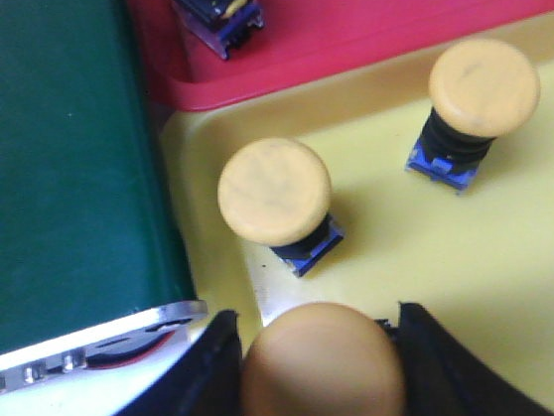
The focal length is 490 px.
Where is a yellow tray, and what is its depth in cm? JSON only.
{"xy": [521, 262], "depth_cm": 22.5}
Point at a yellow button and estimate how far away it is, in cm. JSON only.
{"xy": [274, 184], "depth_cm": 16.1}
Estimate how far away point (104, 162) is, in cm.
17.5
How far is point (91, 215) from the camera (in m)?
0.170
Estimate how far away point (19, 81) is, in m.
0.185
